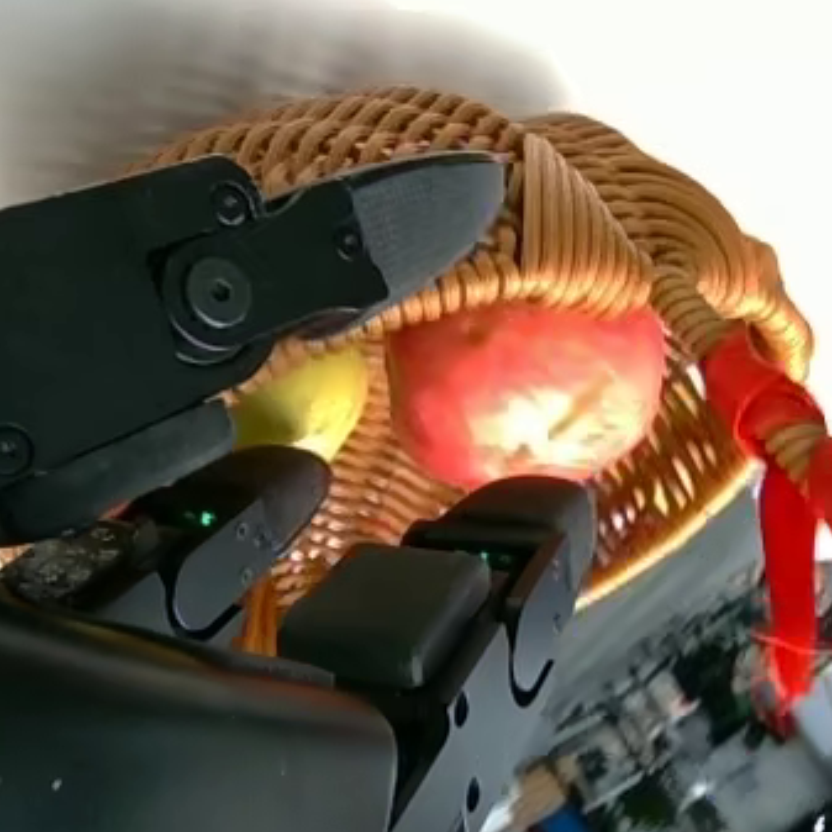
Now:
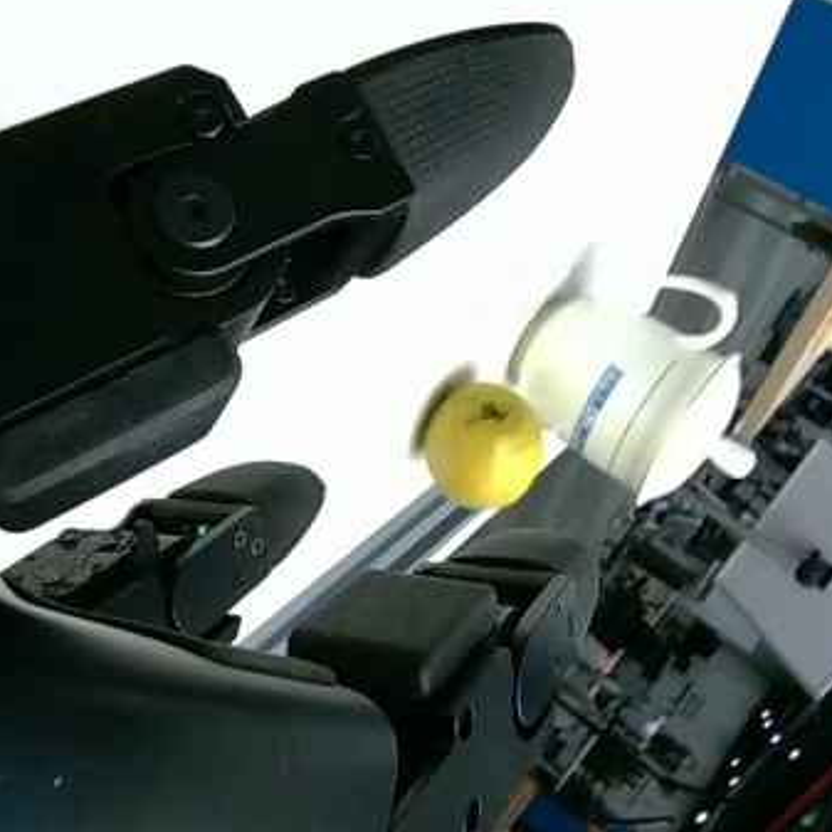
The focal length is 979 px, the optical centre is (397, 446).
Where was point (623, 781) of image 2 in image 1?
[651, 829]
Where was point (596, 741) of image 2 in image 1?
[638, 781]
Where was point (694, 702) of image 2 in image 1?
[750, 783]
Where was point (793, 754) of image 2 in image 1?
out of view
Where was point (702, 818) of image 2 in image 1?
out of view
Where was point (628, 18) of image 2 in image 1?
out of view
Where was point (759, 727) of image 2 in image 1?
out of view
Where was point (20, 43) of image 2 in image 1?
out of view
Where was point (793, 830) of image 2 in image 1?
out of view
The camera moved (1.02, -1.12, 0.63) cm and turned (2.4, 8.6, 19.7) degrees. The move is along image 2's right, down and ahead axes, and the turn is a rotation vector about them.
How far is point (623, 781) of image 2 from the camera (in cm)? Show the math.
In image 1: (651, 829)
Lens distortion: small
Without the rotation = (651, 829) rotated by (-2.4, -8.6, -19.7) degrees = (622, 780)
Shift in x = 622 − 623 = -1 px, too small to triangulate
Depth by eye ≈ 503.5 cm
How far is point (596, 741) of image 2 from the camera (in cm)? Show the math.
In image 1: (638, 781)
Lens distortion: small
Without the rotation = (638, 781) rotated by (-2.4, -8.6, -19.7) degrees = (594, 740)
Shift in x = 594 − 596 = -2 px, too small to triangulate
Depth by eye ≈ 504.4 cm
